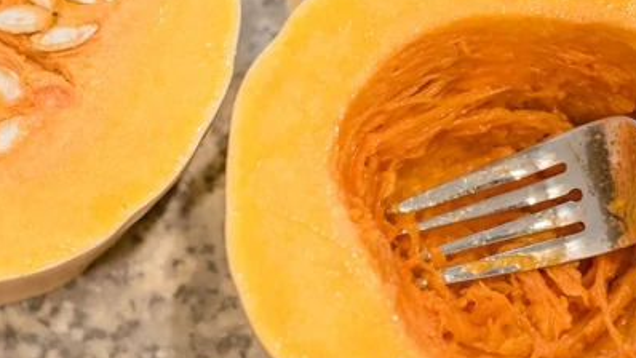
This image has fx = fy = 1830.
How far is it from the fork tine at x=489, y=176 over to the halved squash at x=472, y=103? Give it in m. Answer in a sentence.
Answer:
Going straight from the fork tine at x=489, y=176 to the halved squash at x=472, y=103 covers 0.020 m.
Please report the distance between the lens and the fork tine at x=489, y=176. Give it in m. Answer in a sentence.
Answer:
The fork tine at x=489, y=176 lies at roughly 0.377 m from the camera.
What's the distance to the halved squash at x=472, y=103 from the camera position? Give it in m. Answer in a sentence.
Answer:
The distance from the camera to the halved squash at x=472, y=103 is 0.389 m.
